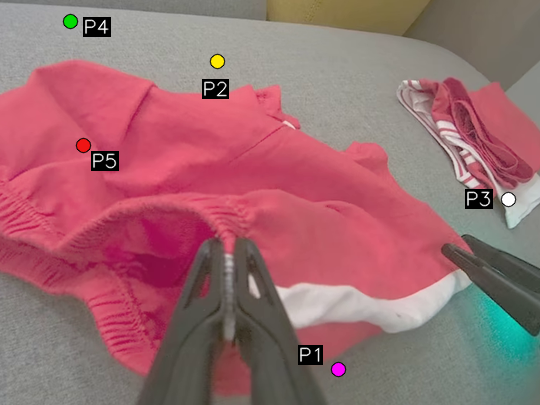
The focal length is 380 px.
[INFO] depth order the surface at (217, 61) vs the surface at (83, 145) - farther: the surface at (217, 61)
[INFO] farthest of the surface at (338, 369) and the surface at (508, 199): the surface at (508, 199)
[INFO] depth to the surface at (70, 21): 0.315m
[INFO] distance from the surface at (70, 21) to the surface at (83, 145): 0.199m
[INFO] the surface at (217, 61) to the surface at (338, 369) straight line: 0.279m
